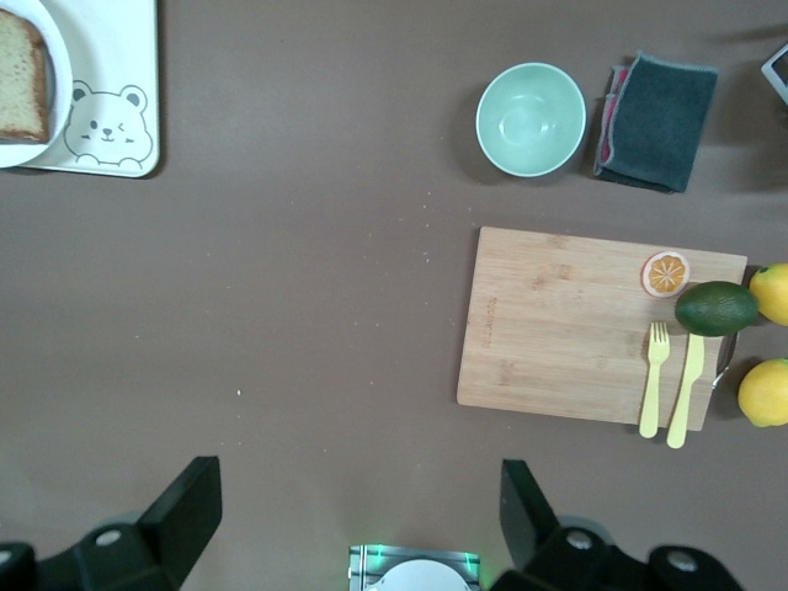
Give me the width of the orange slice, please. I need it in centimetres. about 5.7 centimeters
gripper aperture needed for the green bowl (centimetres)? about 11.8 centimeters
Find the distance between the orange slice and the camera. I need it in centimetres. about 58.3 centimeters
